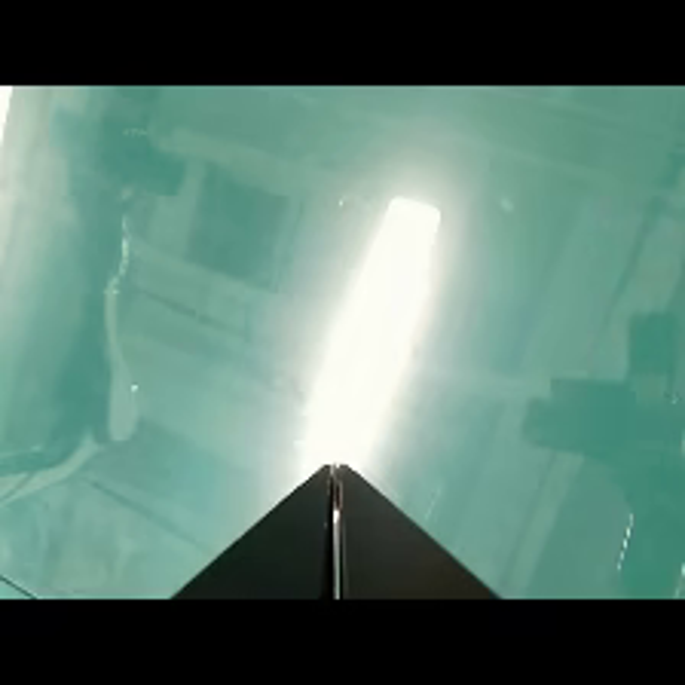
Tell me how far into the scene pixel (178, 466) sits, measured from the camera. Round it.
Approximately 18 inches.
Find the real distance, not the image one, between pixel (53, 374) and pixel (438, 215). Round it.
Approximately 11 inches.
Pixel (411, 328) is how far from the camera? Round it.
Approximately 15 inches.
